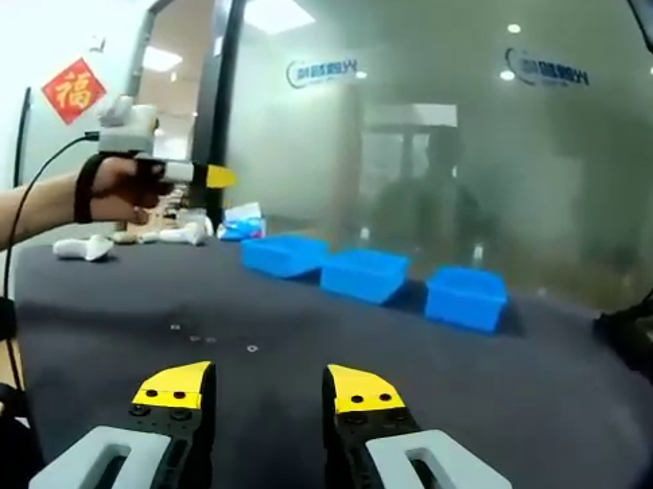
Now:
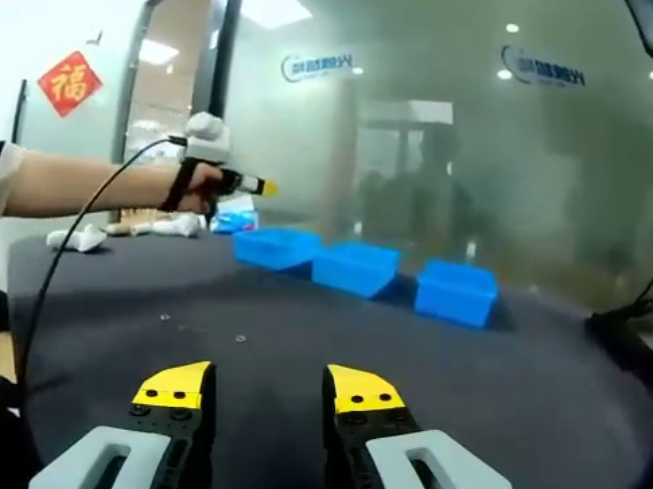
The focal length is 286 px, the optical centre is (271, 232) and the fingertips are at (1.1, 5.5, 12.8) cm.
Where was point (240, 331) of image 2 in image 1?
[251, 340]
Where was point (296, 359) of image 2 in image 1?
[302, 364]
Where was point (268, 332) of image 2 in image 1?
[278, 340]
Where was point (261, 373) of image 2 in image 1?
[266, 378]
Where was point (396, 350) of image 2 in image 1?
[406, 357]
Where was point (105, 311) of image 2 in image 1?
[112, 319]
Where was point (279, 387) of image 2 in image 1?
[283, 391]
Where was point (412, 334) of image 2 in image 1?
[421, 340]
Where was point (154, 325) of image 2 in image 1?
[162, 333]
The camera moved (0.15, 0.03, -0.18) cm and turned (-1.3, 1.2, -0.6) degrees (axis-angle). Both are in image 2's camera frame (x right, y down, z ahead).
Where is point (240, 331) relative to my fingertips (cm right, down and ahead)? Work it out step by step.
Same point in image 1: (251, 340)
Lens distortion: small
With the camera's turn undone = (251, 340) rotated by (1.3, -1.2, 0.6) degrees = (244, 333)
Parallax in x = 244 - 240 = 4 px, too small to triangulate
Depth by eye ~ 28.3 cm
Right of the camera ~ -3.1 cm
Down from the camera ~ 10.3 cm
Offset = (right, down, depth) - fingertips = (-3.1, 10.3, 28.3) - (1.1, 5.5, 12.8) = (-4.2, 4.8, 15.5) cm
Would the fingertips close on that exact spot? no
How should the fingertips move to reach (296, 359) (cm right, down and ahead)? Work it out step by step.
Same point in image 1: (302, 364)
Lens distortion: small
With the camera's turn undone = (302, 364) rotated by (1.3, -1.2, 0.6) degrees = (294, 356)
Parallax in y = 356 - 359 = -3 px, too small to triangulate
Depth by eye ~ 23.9 cm
Right of the camera ~ 2.3 cm
Down from the camera ~ 11.4 cm
Offset = (right, down, depth) - fingertips = (2.3, 11.4, 23.9) - (1.1, 5.5, 12.8) = (1.2, 5.9, 11.1) cm
Would the fingertips close on that exact spot? no
